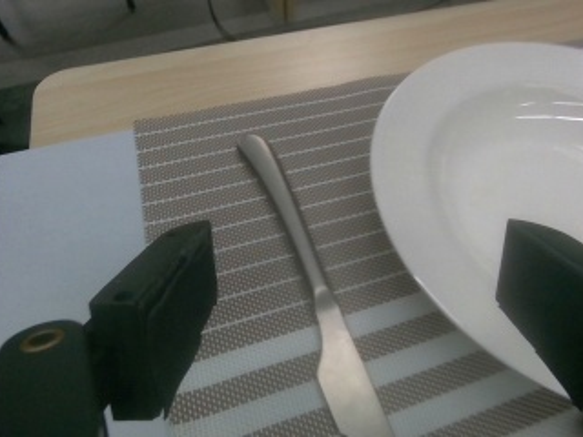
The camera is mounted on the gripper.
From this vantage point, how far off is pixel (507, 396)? I'd say 0.16 metres.
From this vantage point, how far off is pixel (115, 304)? I'd say 0.06 metres.
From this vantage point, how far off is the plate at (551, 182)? I'd say 0.21 metres.
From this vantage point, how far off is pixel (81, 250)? I'd say 0.20 metres.
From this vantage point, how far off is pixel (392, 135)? I'd say 0.20 metres.
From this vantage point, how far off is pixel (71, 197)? I'd say 0.22 metres.
